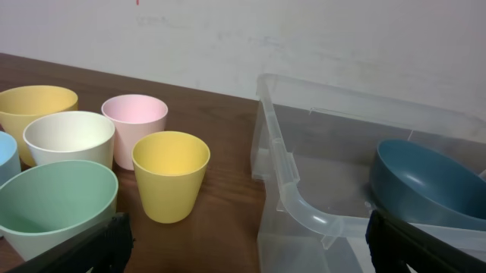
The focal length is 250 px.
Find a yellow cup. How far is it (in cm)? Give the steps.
Pixel: (171, 155)
Edge pixels: (150, 216), (178, 132)
Span in pixels = sqrt((178 - 150)**2 + (216 - 132)**2) = 89 px
Physical span ~ 9.9 cm
Depth = focal length * physical span / span in pixels = 250 * 9.9 / 89 = 27.8 cm
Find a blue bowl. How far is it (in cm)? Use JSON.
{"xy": [426, 188], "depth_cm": 40.0}
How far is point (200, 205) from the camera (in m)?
0.310
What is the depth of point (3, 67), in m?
0.504
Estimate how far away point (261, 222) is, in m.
0.296
